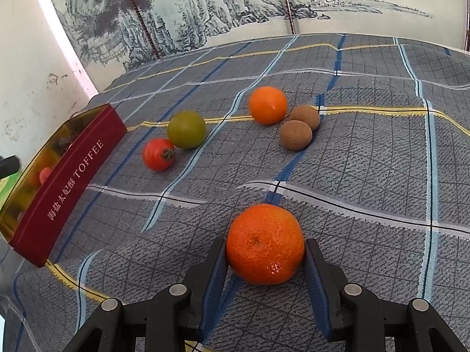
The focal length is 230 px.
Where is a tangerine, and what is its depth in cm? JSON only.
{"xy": [265, 243], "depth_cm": 10.3}
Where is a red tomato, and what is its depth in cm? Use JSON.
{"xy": [158, 154], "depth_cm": 19.2}
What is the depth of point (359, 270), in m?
0.113
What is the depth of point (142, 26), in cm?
60.0
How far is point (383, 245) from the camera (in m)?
0.118
